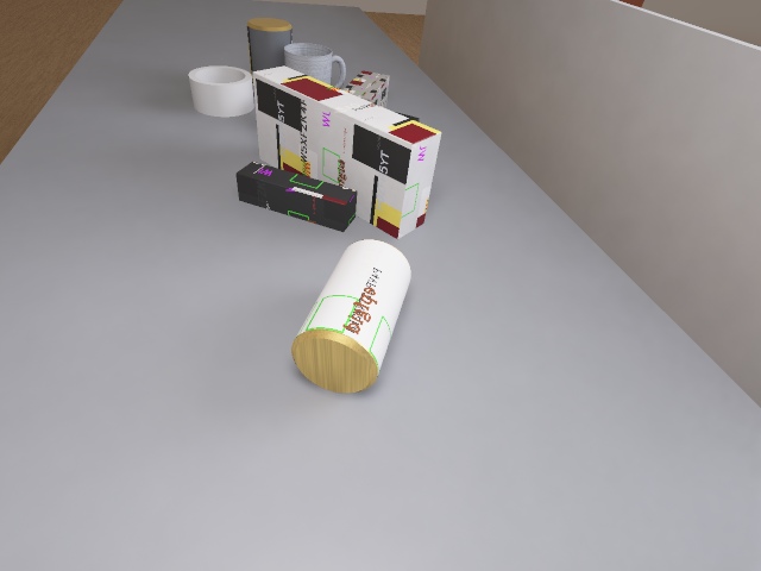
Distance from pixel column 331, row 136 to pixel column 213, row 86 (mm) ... 297 millimetres
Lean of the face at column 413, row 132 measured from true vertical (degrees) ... 90°
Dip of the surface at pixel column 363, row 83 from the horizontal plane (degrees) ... 0°
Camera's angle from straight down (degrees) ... 49°
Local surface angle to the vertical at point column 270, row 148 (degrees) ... 0°
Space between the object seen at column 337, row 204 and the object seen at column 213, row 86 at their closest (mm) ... 229 millimetres
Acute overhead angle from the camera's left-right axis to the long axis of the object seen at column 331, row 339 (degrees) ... 75°
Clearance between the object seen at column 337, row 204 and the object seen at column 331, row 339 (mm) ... 90 millimetres
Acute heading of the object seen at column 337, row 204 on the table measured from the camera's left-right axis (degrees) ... 21°
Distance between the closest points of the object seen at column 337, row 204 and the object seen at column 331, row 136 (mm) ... 4 millimetres
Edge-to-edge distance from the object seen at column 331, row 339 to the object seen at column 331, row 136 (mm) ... 95 millimetres
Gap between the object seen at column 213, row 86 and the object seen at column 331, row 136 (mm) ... 141 millimetres
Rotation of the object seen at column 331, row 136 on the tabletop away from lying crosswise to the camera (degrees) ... 41°
